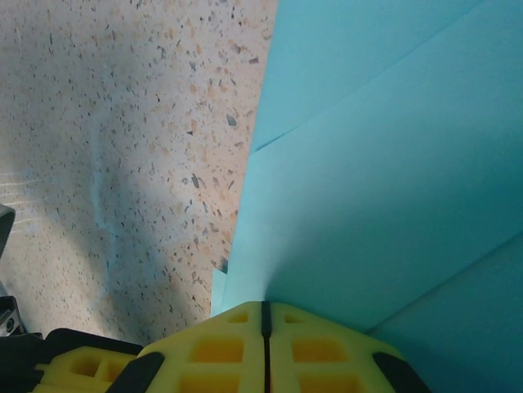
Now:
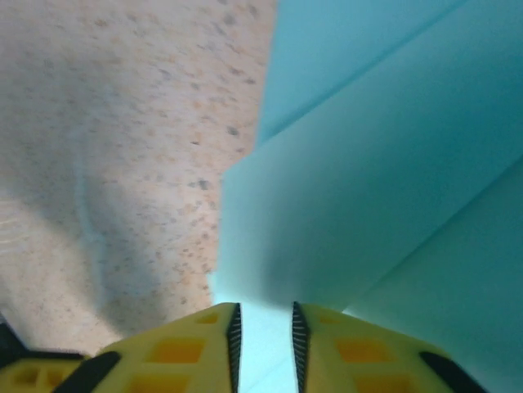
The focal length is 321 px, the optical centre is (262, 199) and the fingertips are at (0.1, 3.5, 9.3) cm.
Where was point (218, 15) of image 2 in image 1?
out of view
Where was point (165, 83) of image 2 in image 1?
[161, 62]
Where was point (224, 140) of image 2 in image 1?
[220, 131]
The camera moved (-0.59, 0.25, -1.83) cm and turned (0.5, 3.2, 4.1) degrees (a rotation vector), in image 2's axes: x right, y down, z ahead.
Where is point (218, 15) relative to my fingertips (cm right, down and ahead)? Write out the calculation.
In image 1: out of view, so can't triangulate
Depth ≈ 10.4 cm
Right of the camera = (x − centre x) × depth ÷ focal length = (218 − 262) × 10.4 ÷ 321 = -1.4 cm
Down from the camera = (y − centre y) × depth ÷ focal length = (15 − 199) × 10.4 ÷ 321 = -6.0 cm
From the fingertips = (right, down, depth) − fingertips = (-1.4, -6.0, 10.4) − (0.1, 3.5, 9.3) = (-1.5, -9.5, 1.1) cm
Would the fingertips close on that exact spot? no
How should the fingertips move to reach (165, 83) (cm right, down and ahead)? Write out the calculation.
In image 1: (161, 62)
Lens distortion: small
With the camera's turn undone = (161, 62) rotated by (-0.5, -3.2, -4.1) degrees = (132, 71)
Shift in x = 132 − 165 = -33 px
Pixels from centre = 132 − 262 = -130 px
Depth = (focal length × move right − pixels from centre × move ahead) ÷ shift = (321 × (-0.59) − (-130) × (-1.83)) ÷ (-33) = (-189.39 − 237.9) ÷ (-33) = -427.29 ÷ (-33) = 12.9 cm
Right of the camera = (x − centre x) × depth ÷ focal length = (165 − 262) × 12.9 ÷ 321 = -3.9 cm
Down from the camera = (y − centre y) × depth ÷ focal length = (83 − 199) × 12.9 ÷ 321 = -4.7 cm
From the fingertips = (right, down, depth) − fingertips = (-3.9, -4.7, 12.9) − (0.1, 3.5, 9.3) = (-4.0, -8.2, 3.6) cm
Would the fingertips close on that exact spot? no
